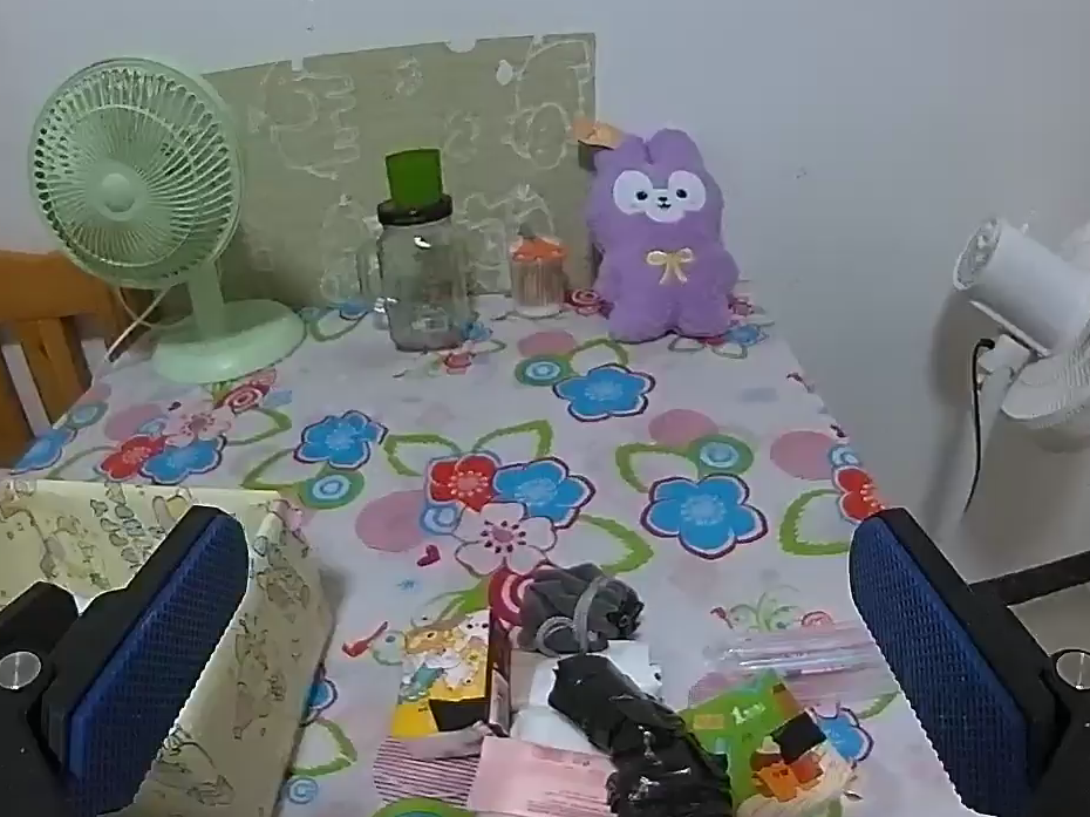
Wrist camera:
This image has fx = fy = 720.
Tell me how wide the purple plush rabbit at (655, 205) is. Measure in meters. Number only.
0.121

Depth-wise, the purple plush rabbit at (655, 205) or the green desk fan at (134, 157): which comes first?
green desk fan

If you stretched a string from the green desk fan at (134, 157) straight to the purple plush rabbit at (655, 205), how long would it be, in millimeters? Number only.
480

